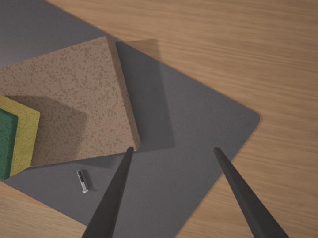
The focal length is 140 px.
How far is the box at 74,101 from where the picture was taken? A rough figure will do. 7 in
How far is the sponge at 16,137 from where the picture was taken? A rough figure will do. 6 in
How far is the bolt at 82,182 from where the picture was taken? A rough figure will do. 8 in
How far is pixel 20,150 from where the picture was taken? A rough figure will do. 7 in
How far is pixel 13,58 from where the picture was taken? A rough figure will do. 7 in
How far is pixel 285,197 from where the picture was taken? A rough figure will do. 7 in
